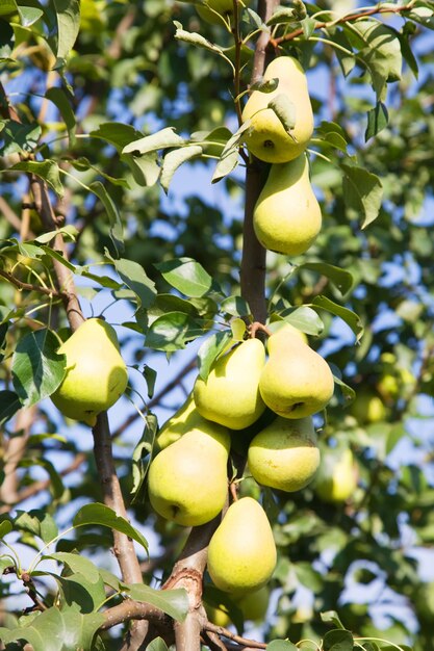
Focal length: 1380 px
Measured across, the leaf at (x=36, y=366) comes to 5 cm.
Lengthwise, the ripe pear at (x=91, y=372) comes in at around 10 cm.
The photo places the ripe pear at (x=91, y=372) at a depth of 128 cm.
